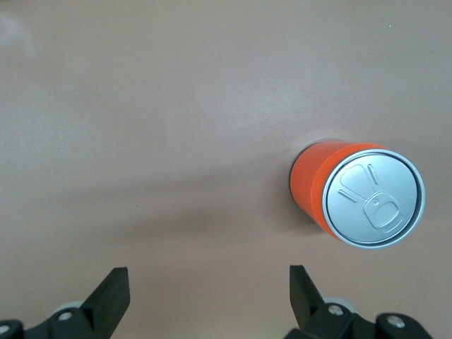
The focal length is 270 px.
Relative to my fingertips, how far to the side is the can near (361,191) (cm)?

right by 22.9

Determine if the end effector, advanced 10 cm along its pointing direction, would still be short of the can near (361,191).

yep

